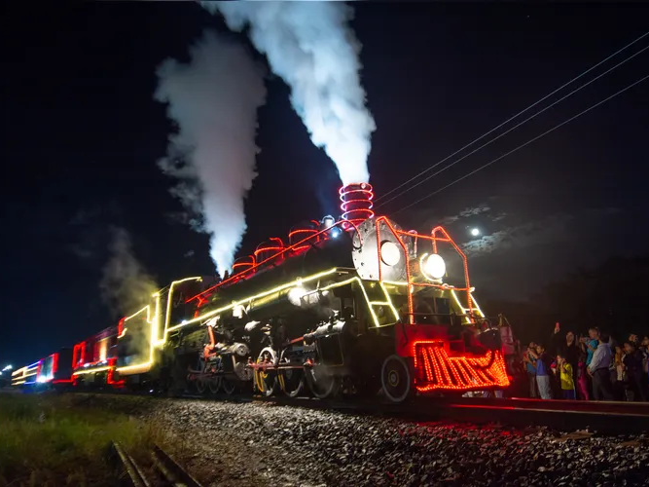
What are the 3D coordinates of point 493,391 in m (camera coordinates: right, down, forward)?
(2.52, 2.20, 7.94)

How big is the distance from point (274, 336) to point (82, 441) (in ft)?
12.0

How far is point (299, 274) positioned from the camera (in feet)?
27.6

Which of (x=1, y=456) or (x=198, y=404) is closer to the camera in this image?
(x=1, y=456)

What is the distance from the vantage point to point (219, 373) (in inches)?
421

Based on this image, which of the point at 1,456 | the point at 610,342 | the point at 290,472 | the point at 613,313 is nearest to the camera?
the point at 290,472

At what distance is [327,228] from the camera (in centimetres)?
796

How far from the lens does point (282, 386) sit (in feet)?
29.8

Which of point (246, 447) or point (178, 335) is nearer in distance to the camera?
point (246, 447)

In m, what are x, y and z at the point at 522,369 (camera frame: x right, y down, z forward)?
(3.21, 2.05, 8.64)

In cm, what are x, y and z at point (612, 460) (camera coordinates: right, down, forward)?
(177, 133, 322)

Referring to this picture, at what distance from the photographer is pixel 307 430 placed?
551 centimetres

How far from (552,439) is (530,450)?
0.30m

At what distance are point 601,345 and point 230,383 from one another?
6.97 m

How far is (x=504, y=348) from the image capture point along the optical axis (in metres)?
7.12

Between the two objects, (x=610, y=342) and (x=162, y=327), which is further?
(x=162, y=327)

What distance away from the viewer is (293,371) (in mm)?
8927

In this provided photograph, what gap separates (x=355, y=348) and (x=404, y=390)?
3.15ft

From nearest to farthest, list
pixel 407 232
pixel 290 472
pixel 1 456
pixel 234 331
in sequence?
pixel 290 472 < pixel 1 456 < pixel 407 232 < pixel 234 331

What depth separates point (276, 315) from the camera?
9.20 m

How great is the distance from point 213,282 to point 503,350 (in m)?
7.79

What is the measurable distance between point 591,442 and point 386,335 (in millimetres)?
3474

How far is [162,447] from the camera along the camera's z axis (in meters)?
5.59
